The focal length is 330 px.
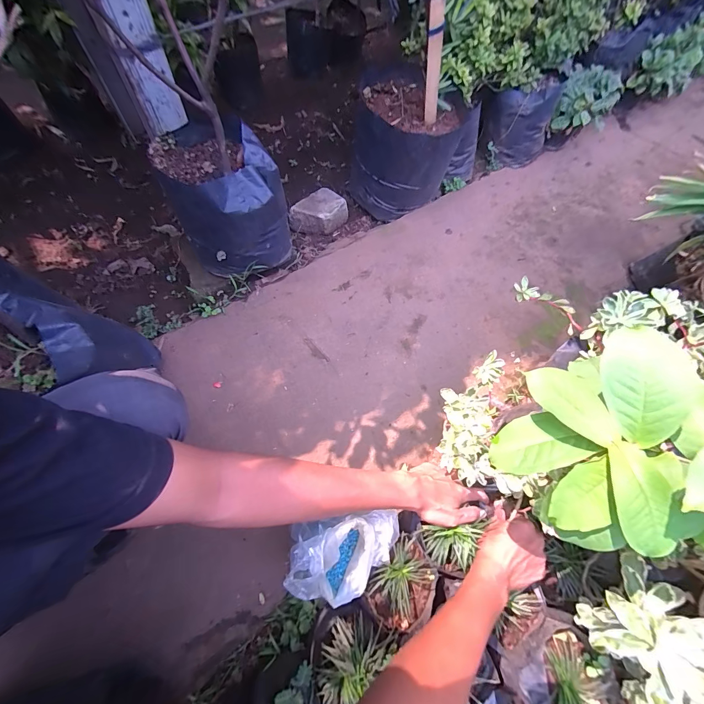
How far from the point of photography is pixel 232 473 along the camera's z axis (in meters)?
0.34

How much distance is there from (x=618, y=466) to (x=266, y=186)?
24.97 inches

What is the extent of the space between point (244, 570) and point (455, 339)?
589 mm

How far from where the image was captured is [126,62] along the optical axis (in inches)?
20.44

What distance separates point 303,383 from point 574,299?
67.4 cm

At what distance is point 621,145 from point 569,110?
0.30 meters

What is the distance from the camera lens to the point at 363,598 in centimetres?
44.6

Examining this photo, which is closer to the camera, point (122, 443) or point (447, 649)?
point (122, 443)

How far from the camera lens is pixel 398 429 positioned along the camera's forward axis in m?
0.65

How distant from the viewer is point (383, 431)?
64.3cm

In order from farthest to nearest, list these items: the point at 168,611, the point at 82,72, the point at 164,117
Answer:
1. the point at 82,72
2. the point at 164,117
3. the point at 168,611

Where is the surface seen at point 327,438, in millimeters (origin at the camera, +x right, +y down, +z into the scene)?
(-47, 166, 634)

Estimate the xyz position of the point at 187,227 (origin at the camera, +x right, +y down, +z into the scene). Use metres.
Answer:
(-0.311, -0.236, 0.629)

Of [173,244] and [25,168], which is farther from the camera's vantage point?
[25,168]

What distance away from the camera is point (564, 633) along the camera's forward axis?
1.524 feet

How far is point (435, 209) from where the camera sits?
0.90 m

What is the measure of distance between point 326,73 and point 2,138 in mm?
1015

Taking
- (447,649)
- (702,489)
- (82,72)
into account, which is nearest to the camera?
(702,489)

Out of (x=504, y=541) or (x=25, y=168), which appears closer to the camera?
(x=504, y=541)

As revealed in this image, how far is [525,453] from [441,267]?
0.60 m

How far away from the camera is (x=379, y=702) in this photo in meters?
0.28

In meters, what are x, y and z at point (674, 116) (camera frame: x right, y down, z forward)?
(1.101, -0.803, 1.133)

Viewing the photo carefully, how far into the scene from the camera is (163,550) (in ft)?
1.75
